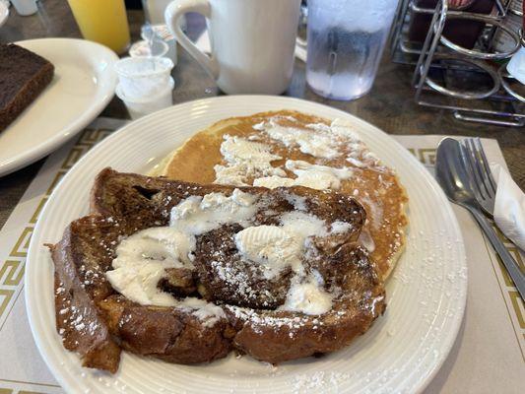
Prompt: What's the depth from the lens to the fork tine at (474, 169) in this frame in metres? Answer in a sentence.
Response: Looking through the camera, the fork tine at (474, 169) is about 0.351 m away.

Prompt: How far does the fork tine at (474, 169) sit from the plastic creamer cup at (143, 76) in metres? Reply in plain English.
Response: Straight-line distance, the plastic creamer cup at (143, 76) to the fork tine at (474, 169): 0.220 m.

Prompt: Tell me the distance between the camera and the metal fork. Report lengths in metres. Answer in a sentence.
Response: In camera coordinates, the metal fork has a depth of 0.349 m.

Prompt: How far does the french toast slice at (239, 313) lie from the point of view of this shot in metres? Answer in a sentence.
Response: The photo places the french toast slice at (239, 313) at a depth of 0.259 m.

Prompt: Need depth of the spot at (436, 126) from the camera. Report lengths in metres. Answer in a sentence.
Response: From the look of it, the spot at (436, 126) is 0.402 m from the camera.

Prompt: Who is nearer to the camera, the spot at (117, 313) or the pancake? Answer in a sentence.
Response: Of the spot at (117, 313) and the pancake, the lower depth value goes to the spot at (117, 313).

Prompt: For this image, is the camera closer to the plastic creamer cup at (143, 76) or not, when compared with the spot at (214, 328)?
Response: no

